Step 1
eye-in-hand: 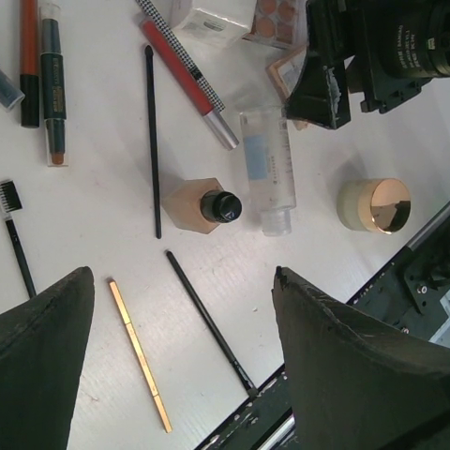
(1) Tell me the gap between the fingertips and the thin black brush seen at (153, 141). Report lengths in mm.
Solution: 222
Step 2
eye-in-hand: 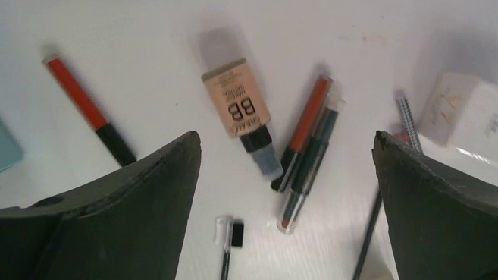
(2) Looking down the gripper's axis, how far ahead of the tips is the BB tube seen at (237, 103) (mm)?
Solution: 66
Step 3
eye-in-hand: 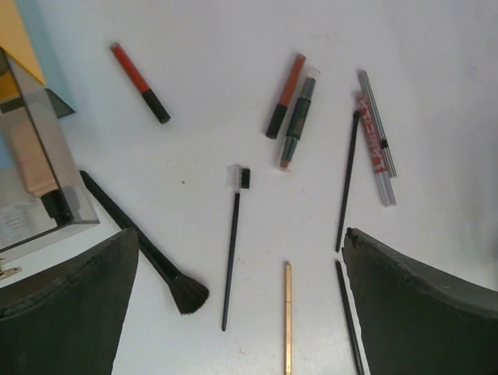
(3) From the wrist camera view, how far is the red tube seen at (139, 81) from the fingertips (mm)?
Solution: 295
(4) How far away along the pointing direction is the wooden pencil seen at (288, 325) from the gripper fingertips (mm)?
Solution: 48
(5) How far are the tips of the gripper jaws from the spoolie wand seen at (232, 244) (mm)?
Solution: 231
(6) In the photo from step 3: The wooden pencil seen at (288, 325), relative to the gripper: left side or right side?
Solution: right
